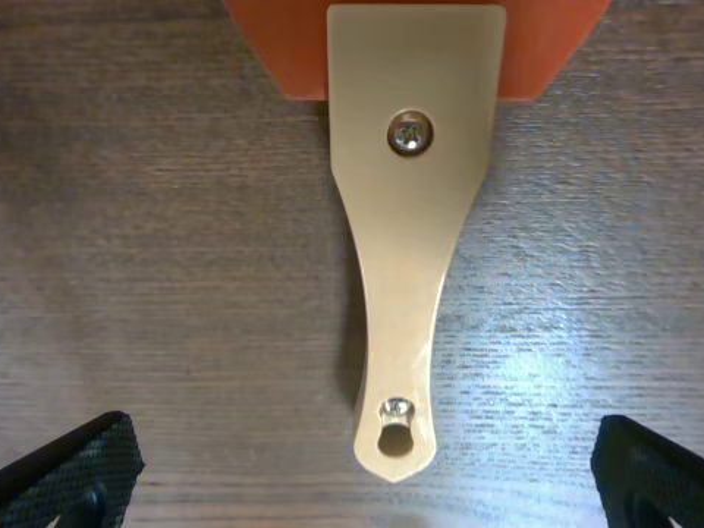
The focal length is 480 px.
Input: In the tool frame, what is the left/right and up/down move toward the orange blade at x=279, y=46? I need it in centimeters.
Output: Left by 1.6 cm, then up by 7.1 cm
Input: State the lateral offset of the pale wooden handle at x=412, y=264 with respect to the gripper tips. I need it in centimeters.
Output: Right by 1.2 cm
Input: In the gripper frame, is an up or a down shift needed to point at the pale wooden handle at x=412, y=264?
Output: Up
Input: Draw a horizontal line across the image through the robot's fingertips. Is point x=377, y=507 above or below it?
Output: Below
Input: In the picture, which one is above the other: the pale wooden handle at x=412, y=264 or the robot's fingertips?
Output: The pale wooden handle at x=412, y=264
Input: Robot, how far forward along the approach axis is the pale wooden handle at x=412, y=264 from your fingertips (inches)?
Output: 1.2 in
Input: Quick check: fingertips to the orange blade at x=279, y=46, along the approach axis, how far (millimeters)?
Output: 32 mm
